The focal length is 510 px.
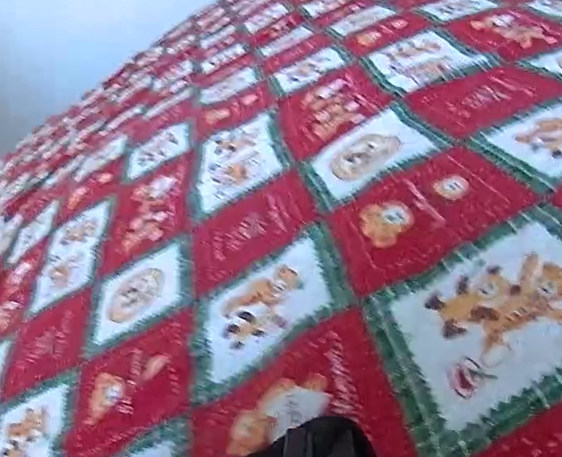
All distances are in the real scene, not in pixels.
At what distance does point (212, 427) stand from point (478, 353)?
4.89 inches

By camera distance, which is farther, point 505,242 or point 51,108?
point 51,108

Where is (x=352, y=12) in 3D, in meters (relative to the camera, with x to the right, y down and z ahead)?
(0.097, -0.311, 0.672)

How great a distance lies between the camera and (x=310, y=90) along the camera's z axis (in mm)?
503

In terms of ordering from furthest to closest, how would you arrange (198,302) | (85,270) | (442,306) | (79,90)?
(79,90) → (85,270) → (198,302) → (442,306)

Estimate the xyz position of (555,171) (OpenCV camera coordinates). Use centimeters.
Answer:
(13.1, -3.2, 21.8)

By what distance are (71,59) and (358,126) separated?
87.45 inches

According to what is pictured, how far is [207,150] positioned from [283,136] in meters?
0.099

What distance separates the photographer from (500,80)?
342mm

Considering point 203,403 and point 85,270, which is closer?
point 203,403

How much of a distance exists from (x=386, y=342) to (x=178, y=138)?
1.443ft

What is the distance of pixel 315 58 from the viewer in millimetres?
578

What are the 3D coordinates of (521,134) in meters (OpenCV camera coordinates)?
(0.137, -0.059, 0.266)

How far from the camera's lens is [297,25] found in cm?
74.3

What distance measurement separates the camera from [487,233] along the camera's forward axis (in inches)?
8.24

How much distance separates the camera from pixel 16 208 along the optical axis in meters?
0.759

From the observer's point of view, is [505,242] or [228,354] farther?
[228,354]

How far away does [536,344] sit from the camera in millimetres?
145

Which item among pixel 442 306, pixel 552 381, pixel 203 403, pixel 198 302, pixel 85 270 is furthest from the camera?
pixel 85 270

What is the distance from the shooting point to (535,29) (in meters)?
0.410

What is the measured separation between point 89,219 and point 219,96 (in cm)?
22.3

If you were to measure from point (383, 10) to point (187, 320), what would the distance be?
0.515 meters

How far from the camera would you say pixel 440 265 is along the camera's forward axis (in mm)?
211
